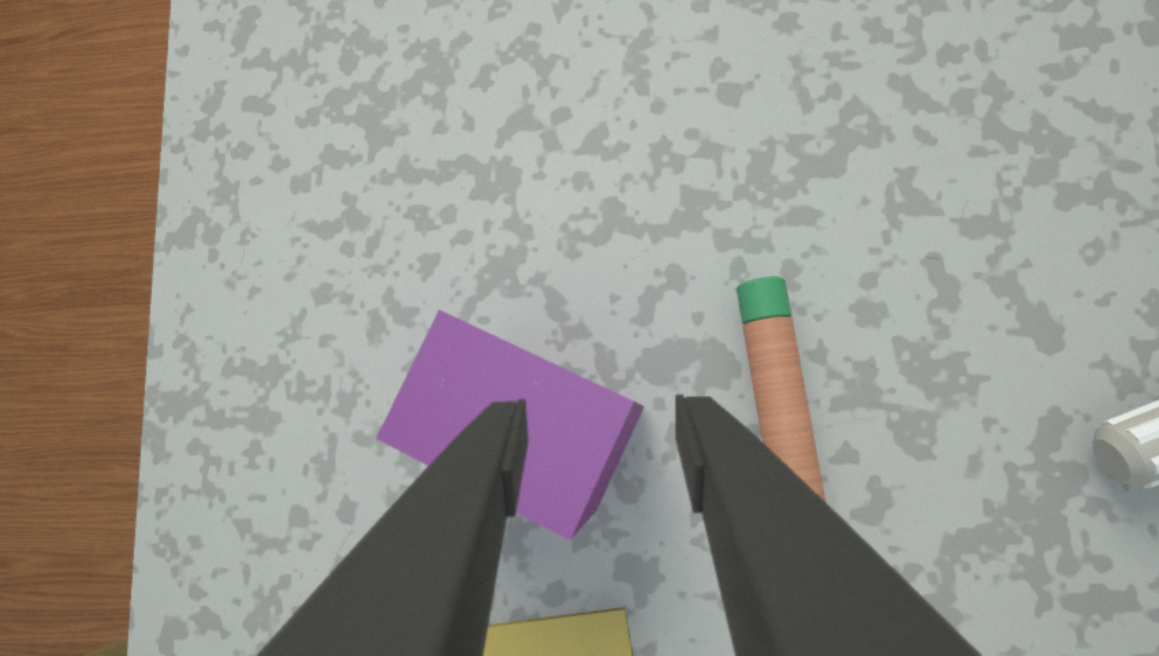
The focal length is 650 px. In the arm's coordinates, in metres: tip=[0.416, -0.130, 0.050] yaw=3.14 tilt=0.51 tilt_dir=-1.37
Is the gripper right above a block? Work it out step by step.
Block: at (555, 412)
Spot straight below the gripper: (623, 419)
Gap right in the picture ≈ -0.019 m
Gap up in the picture ≈ 0.003 m
Picture right, in the arm's axes = (cos(yaw), sin(yaw)) = (cos(3.14), sin(3.14)) = (-1.000, 0.002)
Picture up, in the arm's axes = (-sin(yaw), cos(yaw)) = (-0.002, -1.000)
Move = gap right × picture right + gap up × picture up = -0.019 × (-1.000, 0.002) + 0.003 × (-0.002, -1.000) = (0.019, -0.003) m
Goal = tip + move = (0.416, -0.130) + (0.019, -0.003) = (0.435, -0.133) m
Distance to move = √(0.019² + (-0.003)²) = 0.019 m
Lined up (within 0.02 m)? 0.019 < 0.02, so yes
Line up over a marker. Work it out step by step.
Marker: at (778, 376)
Spot straight below the gripper: (623, 419)
Gap right in the picture ≈ 0.050 m
Gap up in the picture ≈ 0.014 m
Picture right, in the arm's axes = (cos(yaw), sin(yaw)) = (cos(3.14), sin(3.14)) = (-1.000, 0.002)
Picture up, in the arm's axes = (-sin(yaw), cos(yaw)) = (-0.002, -1.000)
Move = gap right × picture right + gap up × picture up = 0.050 × (-1.000, 0.002) + 0.014 × (-0.002, -1.000) = (-0.050, -0.014) m
Goal = tip + move = (0.416, -0.130) + (-0.050, -0.014) = (0.366, -0.144) m
Distance to move = √((-0.050)² + (-0.014)²) = 0.052 m
Already lined up (within 0.02 m)? 0.052 ≥ 0.02, so no
